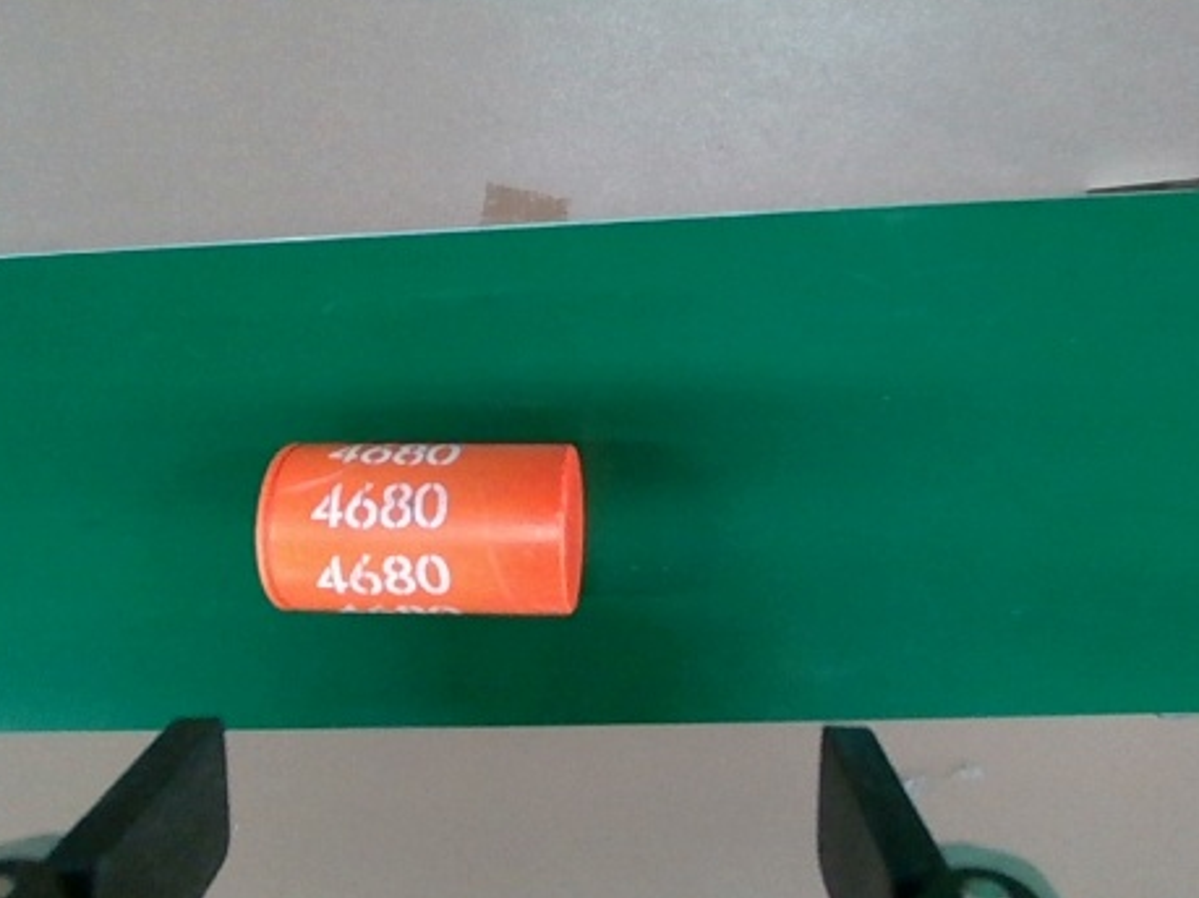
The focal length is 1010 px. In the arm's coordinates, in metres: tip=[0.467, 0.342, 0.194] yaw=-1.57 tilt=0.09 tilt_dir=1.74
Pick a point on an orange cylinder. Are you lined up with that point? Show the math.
Orange cylinder: pixel (369, 528)
Where the gripper would land: (584, 569)
Offset right in the picture ≈ -0.053 m
Offset up in the picture ≈ 0.013 m
Picture right, in the arm's axes = (cos(yaw), sin(yaw)) = (cos(-1.57), sin(-1.57)) = (0.001, -1.000)
Picture up, in the arm's axes = (-sin(yaw), cos(yaw)) = (1.000, 0.001)
Move = offset right · picture right + offset up · picture up = -0.053 · (0.001, -1.000) + 0.013 · (1.000, 0.001) = (0.013, 0.053) m
Goal = tip + move = (0.467, 0.342) + (0.013, 0.053) = (0.480, 0.395) m
Length of the move = √(0.013² + 0.053²) = 0.055 m
Lined up (within 0.02 m)? 0.055 ≥ 0.02, so no
